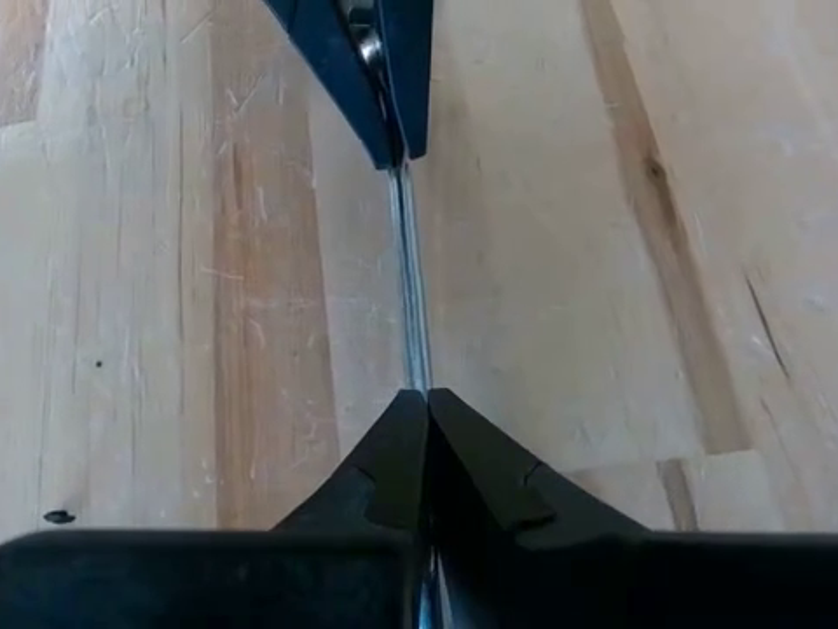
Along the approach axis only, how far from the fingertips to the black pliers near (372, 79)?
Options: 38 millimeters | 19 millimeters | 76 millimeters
19 millimeters
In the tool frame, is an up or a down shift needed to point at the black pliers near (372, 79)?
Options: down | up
up
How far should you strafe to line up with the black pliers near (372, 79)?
left 11 millimeters
